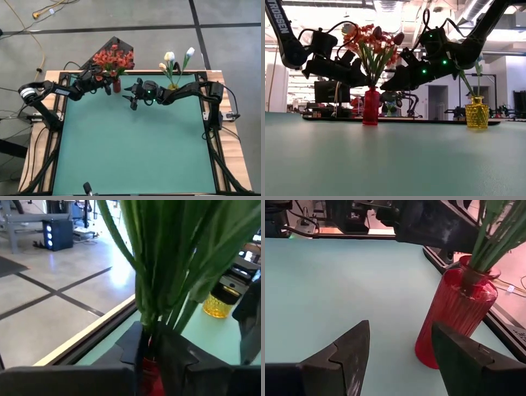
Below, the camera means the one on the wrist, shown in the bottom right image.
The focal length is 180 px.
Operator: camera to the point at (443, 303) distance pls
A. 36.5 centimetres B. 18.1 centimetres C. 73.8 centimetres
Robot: B
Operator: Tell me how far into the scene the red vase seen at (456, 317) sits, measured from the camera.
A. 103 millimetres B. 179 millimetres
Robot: B
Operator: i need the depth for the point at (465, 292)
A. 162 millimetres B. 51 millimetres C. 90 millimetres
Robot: A
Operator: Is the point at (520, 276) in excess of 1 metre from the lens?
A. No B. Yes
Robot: B
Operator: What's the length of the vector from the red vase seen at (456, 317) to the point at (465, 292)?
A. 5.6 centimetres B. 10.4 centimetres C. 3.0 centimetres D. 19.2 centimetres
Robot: C
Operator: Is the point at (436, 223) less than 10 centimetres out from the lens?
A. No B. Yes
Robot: A
